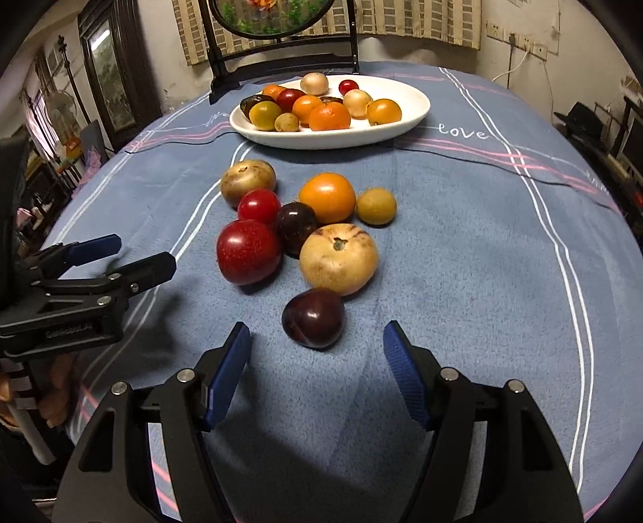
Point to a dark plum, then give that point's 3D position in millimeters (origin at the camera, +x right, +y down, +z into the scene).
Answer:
[314,318], at (-2, 24, 106)

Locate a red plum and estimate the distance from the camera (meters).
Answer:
[248,252], 0.125 meters

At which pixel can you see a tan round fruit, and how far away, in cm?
(338,258), 11.9 cm

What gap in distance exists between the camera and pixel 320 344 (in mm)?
111

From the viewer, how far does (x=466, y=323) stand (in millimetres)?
116

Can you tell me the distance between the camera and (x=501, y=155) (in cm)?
19.9

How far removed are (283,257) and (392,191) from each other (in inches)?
3.94

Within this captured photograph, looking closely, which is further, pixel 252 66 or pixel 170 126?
pixel 252 66

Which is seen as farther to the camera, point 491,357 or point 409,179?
point 409,179

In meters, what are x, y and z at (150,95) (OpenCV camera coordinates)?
(-1.057, -1.049, 1.009)

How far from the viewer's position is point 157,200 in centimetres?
22.5

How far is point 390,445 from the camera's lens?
8.5 cm

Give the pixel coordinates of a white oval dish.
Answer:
(410, 117)

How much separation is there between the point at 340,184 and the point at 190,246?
123mm

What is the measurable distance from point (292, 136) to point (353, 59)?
0.382 meters

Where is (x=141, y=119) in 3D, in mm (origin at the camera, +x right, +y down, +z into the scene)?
(-1116, -905, 1063)

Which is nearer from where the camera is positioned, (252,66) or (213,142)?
(213,142)

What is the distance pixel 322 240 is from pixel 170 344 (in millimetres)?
112

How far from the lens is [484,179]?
18.1 centimetres

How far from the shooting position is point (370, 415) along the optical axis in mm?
96

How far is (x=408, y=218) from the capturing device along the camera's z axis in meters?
0.165
